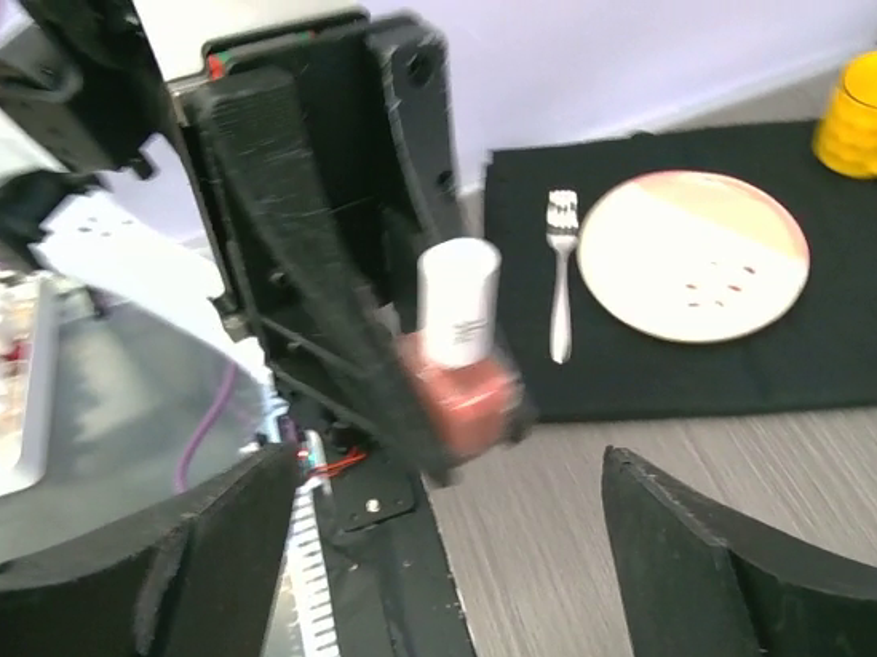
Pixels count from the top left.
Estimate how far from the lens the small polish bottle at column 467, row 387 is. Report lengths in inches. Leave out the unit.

6.7

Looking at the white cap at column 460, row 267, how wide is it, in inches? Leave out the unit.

0.8

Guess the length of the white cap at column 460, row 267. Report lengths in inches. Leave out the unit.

1.3

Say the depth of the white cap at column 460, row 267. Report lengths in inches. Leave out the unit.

5.7

